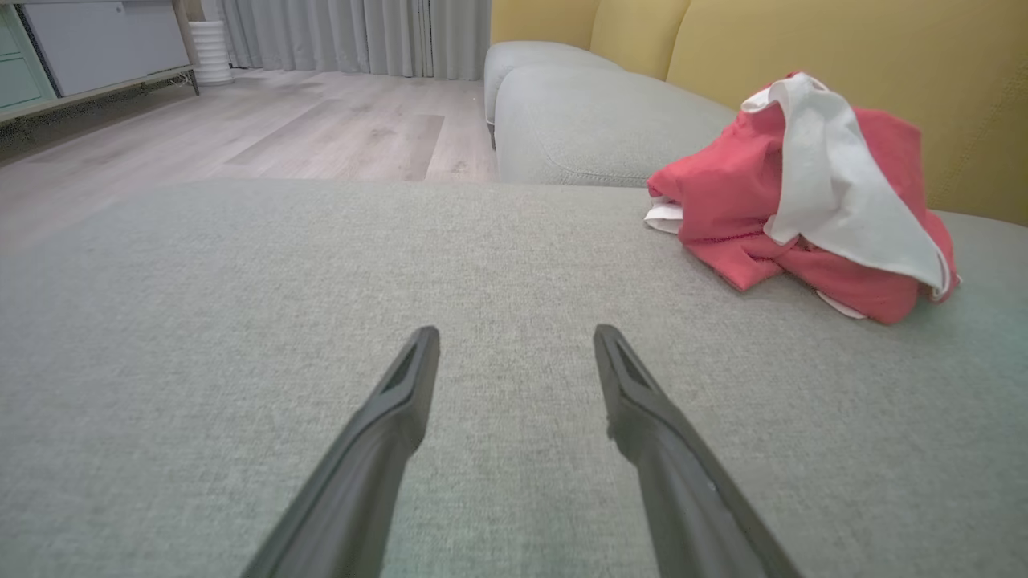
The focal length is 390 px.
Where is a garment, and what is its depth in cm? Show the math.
Pixel: (793, 187)
Edge pixels: (741, 112), (903, 316)
Apparent size = √((903 - 741)² + (316 - 112)²) = 260 px
True size ≈ 14.1 cm
Distance from the camera = focal length · true size / apparent size = 390 · 14.1 / 260 = 21.1 cm
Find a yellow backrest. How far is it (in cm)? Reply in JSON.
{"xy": [922, 59], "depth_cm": 57.3}
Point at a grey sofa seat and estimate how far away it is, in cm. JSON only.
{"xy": [597, 125], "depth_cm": 64.9}
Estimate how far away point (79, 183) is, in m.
1.166
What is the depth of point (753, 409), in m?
0.161
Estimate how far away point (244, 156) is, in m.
1.427
